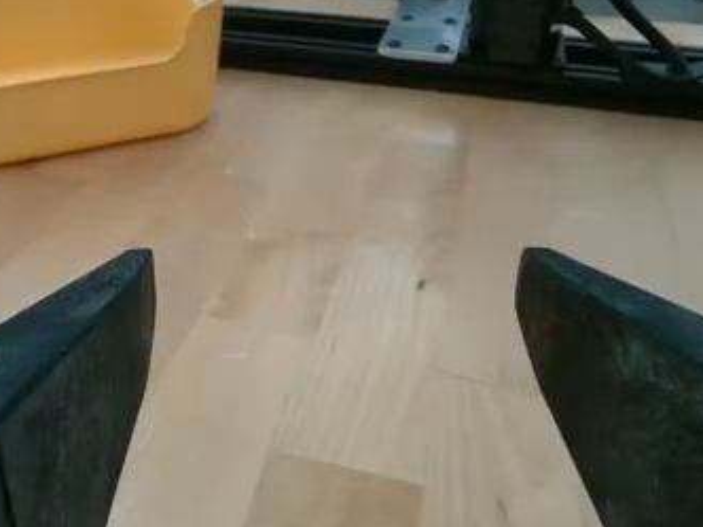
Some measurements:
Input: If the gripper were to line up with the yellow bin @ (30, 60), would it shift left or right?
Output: left
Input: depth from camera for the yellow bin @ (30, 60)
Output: 0.445 m
